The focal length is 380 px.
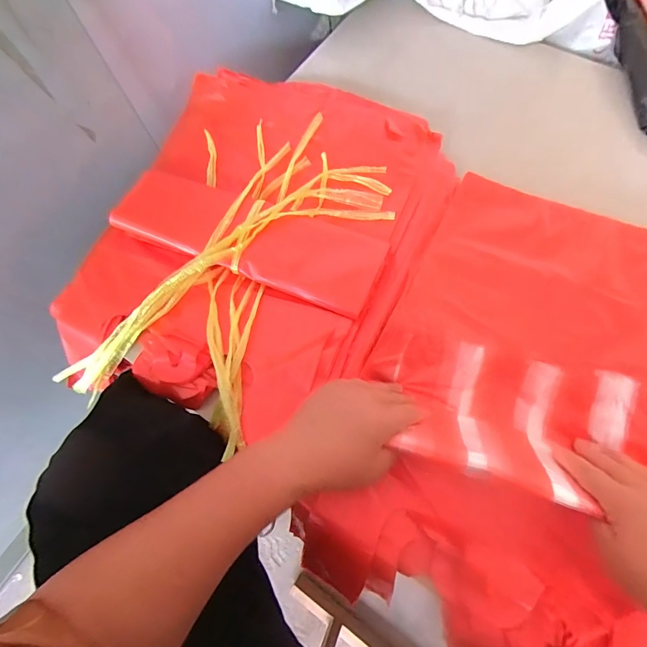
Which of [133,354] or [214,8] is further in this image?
[214,8]

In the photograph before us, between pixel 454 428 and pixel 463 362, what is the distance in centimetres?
7.3

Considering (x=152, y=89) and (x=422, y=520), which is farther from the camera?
(x=152, y=89)

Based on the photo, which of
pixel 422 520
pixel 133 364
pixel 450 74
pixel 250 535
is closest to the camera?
pixel 250 535

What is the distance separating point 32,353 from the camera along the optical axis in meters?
0.886

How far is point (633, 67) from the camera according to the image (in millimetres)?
574

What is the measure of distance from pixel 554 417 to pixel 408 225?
0.935 feet

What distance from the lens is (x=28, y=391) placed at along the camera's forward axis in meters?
0.922

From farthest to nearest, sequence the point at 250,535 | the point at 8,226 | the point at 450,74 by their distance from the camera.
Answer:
the point at 450,74
the point at 8,226
the point at 250,535

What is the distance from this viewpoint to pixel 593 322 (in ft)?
1.397

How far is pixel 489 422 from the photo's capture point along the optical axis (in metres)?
0.413

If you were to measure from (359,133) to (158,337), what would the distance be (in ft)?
1.277

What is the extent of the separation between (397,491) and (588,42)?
0.781m

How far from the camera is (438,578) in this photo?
373 mm

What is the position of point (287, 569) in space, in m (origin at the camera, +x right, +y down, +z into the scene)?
(-0.071, 0.489, 0.766)

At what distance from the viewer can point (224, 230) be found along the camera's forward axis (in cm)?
49.6

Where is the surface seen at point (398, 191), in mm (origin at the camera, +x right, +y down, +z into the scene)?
(102, -180, 524)

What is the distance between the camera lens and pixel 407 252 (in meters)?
0.506

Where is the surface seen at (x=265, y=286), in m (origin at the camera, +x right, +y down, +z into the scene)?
(-0.072, -0.047, 0.483)

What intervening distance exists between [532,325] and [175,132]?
568 millimetres

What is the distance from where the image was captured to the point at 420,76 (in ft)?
2.228

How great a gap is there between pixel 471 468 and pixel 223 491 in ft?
0.713

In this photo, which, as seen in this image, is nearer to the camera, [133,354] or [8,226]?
[133,354]
